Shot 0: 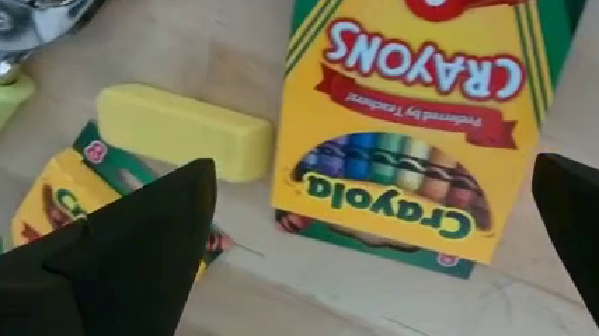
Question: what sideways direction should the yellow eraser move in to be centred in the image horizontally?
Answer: Right.

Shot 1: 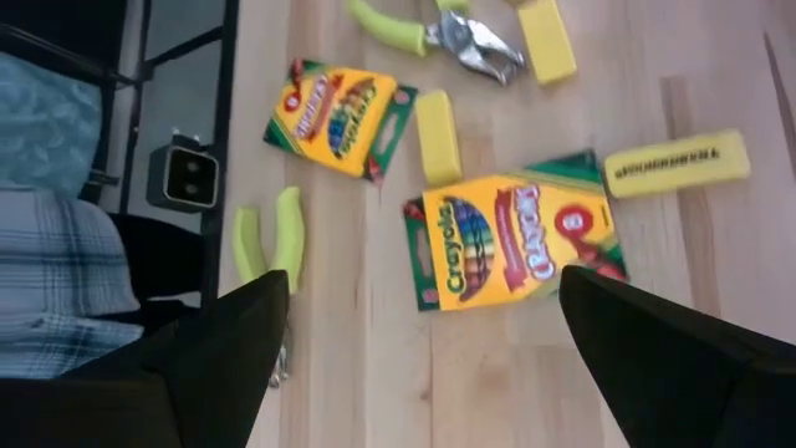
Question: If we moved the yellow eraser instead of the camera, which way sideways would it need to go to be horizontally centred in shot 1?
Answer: Left.

